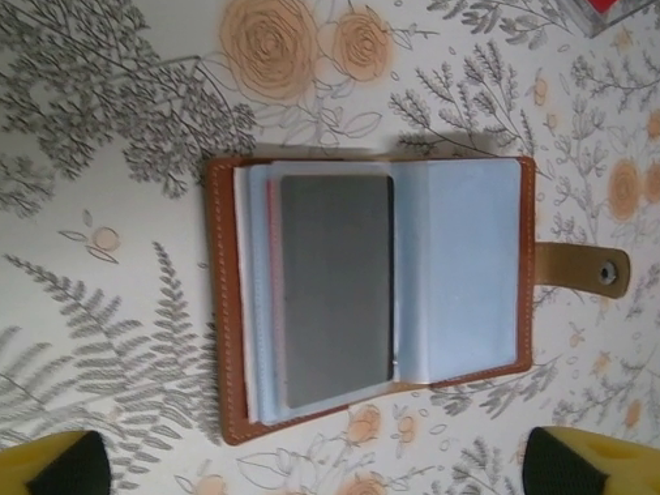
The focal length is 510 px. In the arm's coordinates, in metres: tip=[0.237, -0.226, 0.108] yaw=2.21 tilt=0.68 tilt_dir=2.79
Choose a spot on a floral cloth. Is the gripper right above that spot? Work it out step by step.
Floral cloth: at (64, 88)
Going straight down, the gripper lands at: (158, 346)
Gap right in the picture ≈ -0.024 m
Gap up in the picture ≈ 0.083 m
Picture right, in the arm's axes = (cos(yaw), sin(yaw)) = (cos(2.21), sin(2.21)) = (-0.597, 0.803)
Picture up, in the arm's axes = (-sin(yaw), cos(yaw)) = (-0.803, -0.597)
Move = gap right × picture right + gap up × picture up = -0.024 × (-0.597, 0.803) + 0.083 × (-0.803, -0.597) = (-0.052, -0.069) m
Target = tip + move = (0.237, -0.226) + (-0.052, -0.069) = (0.185, -0.295) m
Length of the move = √((-0.052)² + (-0.069)²) = 0.086 m
Lined up (within 0.02 m)? 0.086 ≥ 0.02, so no
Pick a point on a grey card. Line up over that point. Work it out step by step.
Grey card: at (337, 246)
Going straight down, the gripper lands at: (158, 346)
Gap right in the picture ≈ 0.066 m
Gap up in the picture ≈ 0.032 m
Picture right, in the arm's axes = (cos(yaw), sin(yaw)) = (cos(2.21), sin(2.21)) = (-0.597, 0.803)
Picture up, in the arm's axes = (-sin(yaw), cos(yaw)) = (-0.803, -0.597)
Move = gap right × picture right + gap up × picture up = 0.066 × (-0.597, 0.803) + 0.032 × (-0.803, -0.597) = (-0.065, 0.034) m
Target = tip + move = (0.237, -0.226) + (-0.065, 0.034) = (0.172, -0.192) m
Length of the move = √((-0.065)² + 0.034²) = 0.073 m
Lined up before the move (within 0.02 m)? 0.073 ≥ 0.02, so no
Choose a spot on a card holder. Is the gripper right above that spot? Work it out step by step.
Card holder: at (441, 225)
Going straight down, the gripper lands at: (158, 346)
Gap right in the picture ≈ 0.114 m
Gap up in the picture ≈ 0.038 m
Picture right, in the arm's axes = (cos(yaw), sin(yaw)) = (cos(2.21), sin(2.21)) = (-0.597, 0.803)
Picture up, in the arm's axes = (-sin(yaw), cos(yaw)) = (-0.803, -0.597)
Move = gap right × picture right + gap up × picture up = 0.114 × (-0.597, 0.803) + 0.038 × (-0.803, -0.597) = (-0.099, 0.069) m
Target = tip + move = (0.237, -0.226) + (-0.099, 0.069) = (0.138, -0.157) m
Length of the move = √((-0.099)² + 0.069²) = 0.121 m
Lined up (within 0.02 m)? 0.121 ≥ 0.02, so no
